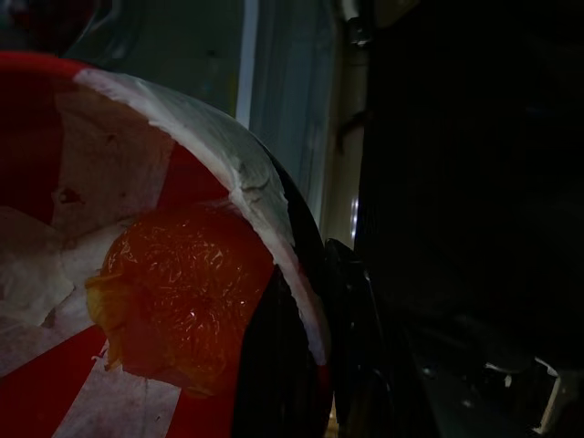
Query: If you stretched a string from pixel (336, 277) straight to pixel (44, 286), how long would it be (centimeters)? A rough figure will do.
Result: Approx. 13 centimeters.
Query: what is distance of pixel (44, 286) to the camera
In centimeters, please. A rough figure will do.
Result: Approx. 14 centimeters.
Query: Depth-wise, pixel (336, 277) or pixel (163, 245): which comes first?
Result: Pixel (336, 277).
